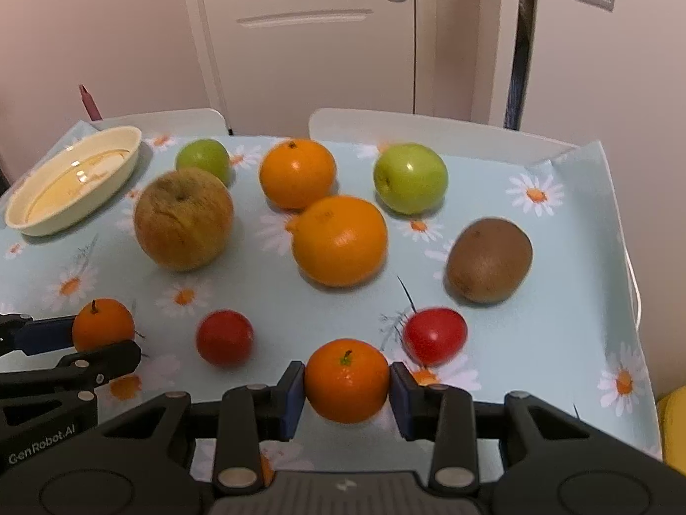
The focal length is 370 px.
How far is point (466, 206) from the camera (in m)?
0.278
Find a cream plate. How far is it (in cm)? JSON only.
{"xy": [82, 176], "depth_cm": 37.0}
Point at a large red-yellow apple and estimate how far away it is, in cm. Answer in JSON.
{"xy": [184, 209], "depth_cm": 21.3}
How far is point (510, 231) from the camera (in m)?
0.207
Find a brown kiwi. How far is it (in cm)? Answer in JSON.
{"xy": [490, 258], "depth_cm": 19.8}
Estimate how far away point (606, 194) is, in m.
0.213
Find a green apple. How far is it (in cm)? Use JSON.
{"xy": [410, 176], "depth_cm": 24.5}
